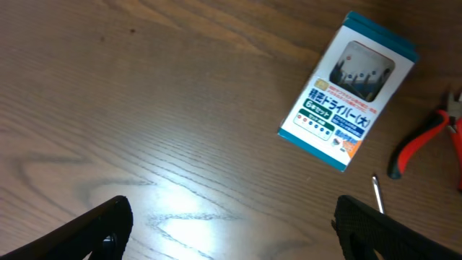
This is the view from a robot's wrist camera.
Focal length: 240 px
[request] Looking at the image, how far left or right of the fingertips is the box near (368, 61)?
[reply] right 0.133m
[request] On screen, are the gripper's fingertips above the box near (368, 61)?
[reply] no
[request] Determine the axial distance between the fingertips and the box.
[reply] 0.160m
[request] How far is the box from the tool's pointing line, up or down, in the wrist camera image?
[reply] up 0.038m
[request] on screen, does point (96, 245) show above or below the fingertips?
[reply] below
